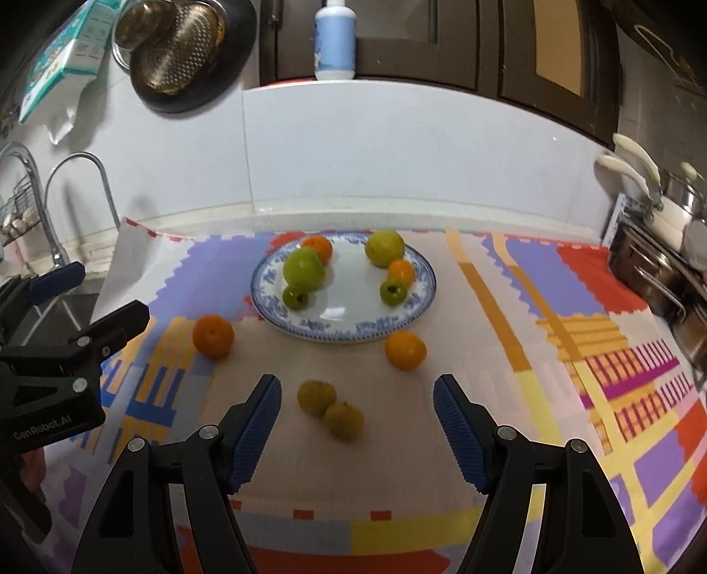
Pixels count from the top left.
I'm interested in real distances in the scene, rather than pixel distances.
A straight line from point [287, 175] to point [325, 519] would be 410 mm long.
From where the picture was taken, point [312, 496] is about 142 mm away.
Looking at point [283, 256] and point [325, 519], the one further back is point [283, 256].
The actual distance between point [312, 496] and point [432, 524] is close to 80 mm.
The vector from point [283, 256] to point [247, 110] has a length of 227 mm.
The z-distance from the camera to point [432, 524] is 126 mm.
